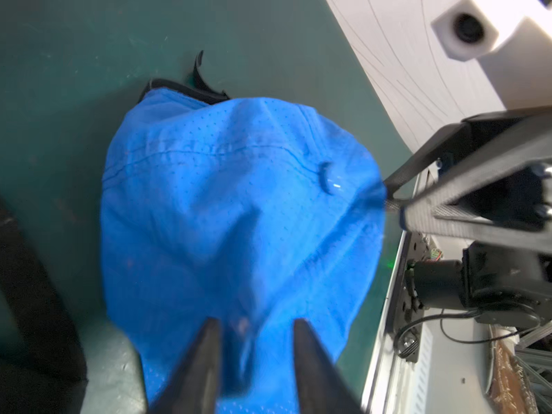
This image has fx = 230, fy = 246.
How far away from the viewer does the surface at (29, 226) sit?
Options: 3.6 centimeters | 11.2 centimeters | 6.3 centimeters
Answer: 11.2 centimeters
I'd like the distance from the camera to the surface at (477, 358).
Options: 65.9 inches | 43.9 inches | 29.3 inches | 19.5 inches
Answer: 19.5 inches
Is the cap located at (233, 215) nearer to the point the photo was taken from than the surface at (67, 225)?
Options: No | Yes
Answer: Yes
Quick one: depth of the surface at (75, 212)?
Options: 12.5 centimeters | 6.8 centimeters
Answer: 12.5 centimeters
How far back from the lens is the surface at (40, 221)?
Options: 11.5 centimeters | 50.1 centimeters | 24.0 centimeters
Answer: 11.5 centimeters
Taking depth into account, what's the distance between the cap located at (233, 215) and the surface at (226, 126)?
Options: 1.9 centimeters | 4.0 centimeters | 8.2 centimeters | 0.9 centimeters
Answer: 4.0 centimeters
